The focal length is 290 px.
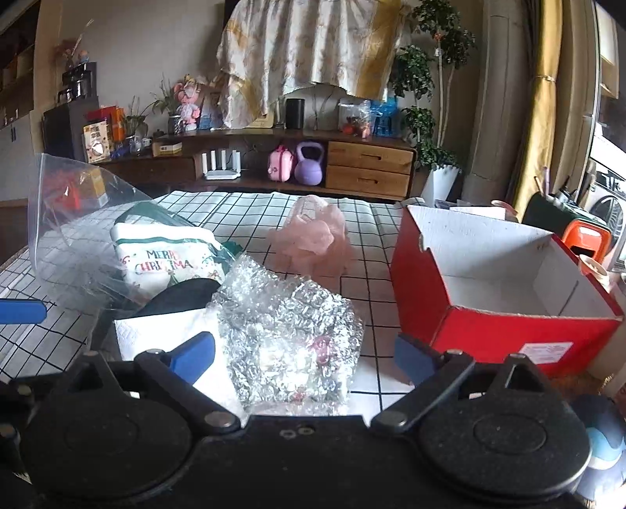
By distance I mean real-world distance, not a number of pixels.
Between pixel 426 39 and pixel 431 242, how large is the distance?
1.67 m

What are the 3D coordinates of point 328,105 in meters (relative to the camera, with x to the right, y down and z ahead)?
(0.134, -1.048, 1.690)

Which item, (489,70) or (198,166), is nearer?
(489,70)

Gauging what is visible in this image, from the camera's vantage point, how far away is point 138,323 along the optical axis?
175 mm

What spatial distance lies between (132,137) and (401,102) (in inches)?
76.43

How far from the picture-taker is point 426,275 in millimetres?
256

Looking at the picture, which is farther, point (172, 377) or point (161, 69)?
point (161, 69)

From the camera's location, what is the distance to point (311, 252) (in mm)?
353

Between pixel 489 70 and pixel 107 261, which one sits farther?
pixel 489 70

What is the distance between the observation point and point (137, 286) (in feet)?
0.75

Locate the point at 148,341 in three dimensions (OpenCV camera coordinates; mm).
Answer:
(-111, 52, 178)

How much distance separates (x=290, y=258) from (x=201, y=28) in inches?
80.04

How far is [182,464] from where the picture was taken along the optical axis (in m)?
0.04

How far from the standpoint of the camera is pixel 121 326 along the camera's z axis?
16.7 cm

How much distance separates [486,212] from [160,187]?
78.09 inches

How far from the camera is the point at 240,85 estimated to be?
152.2 cm

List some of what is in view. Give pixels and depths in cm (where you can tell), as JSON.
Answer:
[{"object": "white napkin", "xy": [164, 333], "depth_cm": 18.7}, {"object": "open red cardboard box", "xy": [504, 282], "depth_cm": 39.2}, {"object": "table", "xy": [375, 290], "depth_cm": 37.6}, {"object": "wooden sideboard", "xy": [254, 181], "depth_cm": 172.8}, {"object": "pink mesh puff", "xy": [316, 239]}]

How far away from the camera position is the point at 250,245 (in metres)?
0.46
